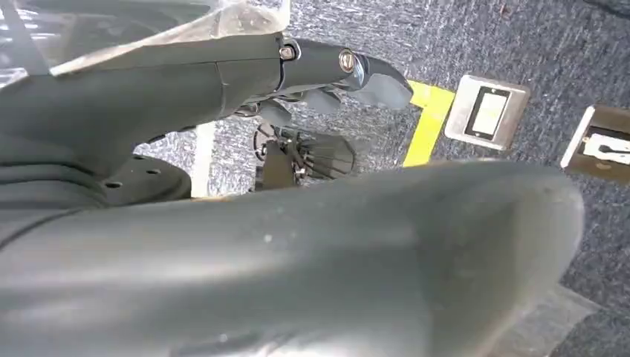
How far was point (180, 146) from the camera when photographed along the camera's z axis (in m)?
0.848

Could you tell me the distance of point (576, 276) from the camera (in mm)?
626

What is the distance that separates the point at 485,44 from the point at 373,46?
7.92 inches

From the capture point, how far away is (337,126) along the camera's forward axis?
0.690 m

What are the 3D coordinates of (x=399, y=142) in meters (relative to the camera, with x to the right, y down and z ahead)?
(0.163, -0.078, 0.660)

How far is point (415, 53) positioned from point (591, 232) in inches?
18.76

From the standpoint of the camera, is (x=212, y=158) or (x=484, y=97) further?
(x=212, y=158)

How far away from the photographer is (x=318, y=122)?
2.290ft

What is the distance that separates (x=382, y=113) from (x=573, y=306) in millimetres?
552

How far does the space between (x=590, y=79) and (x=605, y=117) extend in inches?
2.79

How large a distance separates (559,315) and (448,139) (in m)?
0.438

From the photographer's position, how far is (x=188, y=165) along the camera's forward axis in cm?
85.9

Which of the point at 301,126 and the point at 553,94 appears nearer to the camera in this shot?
the point at 553,94

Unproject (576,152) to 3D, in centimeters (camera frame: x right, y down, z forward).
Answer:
(46.0, -5.1, 56.6)

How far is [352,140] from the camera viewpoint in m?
0.688

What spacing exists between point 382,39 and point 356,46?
5.2 centimetres

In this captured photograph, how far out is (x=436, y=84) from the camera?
23.88 inches

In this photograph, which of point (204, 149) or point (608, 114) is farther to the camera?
point (204, 149)

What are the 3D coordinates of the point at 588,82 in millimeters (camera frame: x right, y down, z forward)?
(455, -167, 535)

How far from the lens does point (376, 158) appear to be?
26.89 inches

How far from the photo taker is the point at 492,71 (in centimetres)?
57.1
